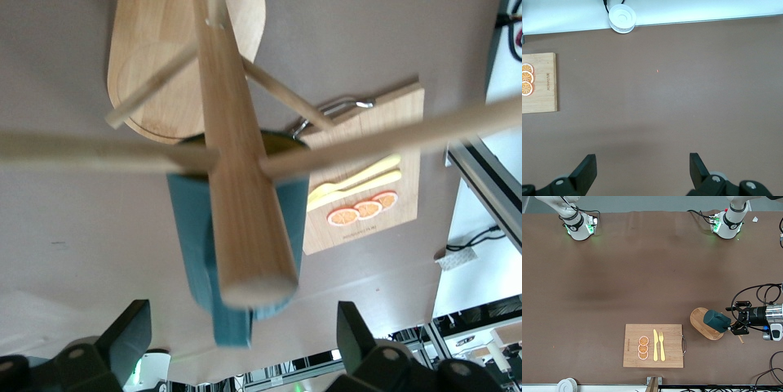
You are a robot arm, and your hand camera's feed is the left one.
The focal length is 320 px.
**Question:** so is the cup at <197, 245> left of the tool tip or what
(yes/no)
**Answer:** yes

